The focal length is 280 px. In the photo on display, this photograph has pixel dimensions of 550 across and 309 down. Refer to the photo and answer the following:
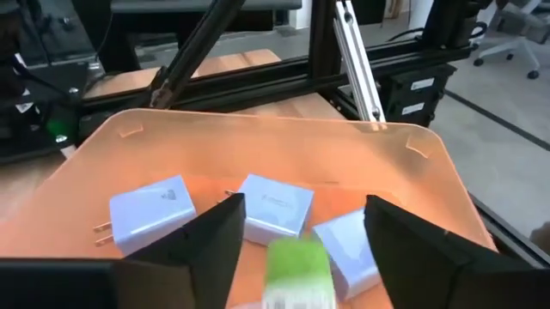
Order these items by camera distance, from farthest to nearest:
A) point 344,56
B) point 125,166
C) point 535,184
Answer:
point 535,184, point 344,56, point 125,166

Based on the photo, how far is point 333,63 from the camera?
355mm

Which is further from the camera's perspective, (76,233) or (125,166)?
(125,166)

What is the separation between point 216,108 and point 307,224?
19.7cm

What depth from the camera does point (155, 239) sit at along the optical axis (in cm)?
19.4

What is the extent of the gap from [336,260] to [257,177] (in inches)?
3.45

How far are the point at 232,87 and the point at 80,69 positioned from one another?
8.79 inches

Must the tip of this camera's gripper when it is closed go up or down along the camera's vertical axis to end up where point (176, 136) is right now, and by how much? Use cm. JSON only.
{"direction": "up", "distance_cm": 3.8}

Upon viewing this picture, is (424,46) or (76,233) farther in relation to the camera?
(424,46)

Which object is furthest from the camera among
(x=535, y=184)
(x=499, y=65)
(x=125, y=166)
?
(x=499, y=65)

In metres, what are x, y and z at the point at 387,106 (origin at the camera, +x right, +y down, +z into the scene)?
(0.177, -0.082, 0.448)

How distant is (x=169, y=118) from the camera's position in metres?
0.233

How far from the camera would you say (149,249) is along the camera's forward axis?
0.205 ft

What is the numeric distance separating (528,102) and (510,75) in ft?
1.431

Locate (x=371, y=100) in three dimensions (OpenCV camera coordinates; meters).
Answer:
(0.109, -0.065, 0.321)

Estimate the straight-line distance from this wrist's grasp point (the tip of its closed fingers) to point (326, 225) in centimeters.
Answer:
8.4

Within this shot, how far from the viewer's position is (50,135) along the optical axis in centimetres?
27.3

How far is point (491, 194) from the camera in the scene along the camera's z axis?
1353 millimetres

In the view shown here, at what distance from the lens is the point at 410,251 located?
7.4 cm

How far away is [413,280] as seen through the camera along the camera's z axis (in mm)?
73

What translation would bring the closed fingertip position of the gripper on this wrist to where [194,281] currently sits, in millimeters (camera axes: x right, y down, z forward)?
(-28, 8, -50)

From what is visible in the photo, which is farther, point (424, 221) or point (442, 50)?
point (442, 50)

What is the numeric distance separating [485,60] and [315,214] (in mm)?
3108

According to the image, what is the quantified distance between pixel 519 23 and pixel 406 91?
2.994 meters

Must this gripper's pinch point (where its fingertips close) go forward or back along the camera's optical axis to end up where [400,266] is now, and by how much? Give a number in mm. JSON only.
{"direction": "back", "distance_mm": 31}

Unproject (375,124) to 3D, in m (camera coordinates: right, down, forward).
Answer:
(0.077, -0.025, 0.217)

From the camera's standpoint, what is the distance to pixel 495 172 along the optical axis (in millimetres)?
1465
